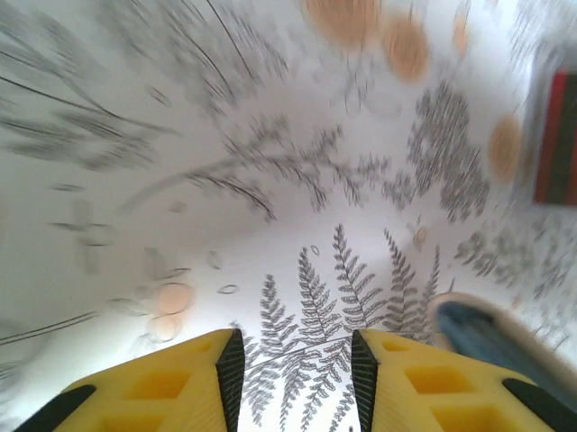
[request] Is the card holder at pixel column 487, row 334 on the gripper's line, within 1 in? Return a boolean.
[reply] false
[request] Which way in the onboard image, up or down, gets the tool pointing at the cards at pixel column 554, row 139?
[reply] up
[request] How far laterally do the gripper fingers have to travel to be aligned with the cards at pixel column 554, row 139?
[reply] 6.4 in right
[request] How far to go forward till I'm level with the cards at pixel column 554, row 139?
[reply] 5.9 in
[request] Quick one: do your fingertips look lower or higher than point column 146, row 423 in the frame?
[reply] higher
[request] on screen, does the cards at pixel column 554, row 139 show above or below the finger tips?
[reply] above
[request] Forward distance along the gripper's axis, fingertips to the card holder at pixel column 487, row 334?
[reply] 1.1 in
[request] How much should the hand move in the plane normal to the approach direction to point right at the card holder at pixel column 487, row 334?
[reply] 2.8 in right; 0.9 in down
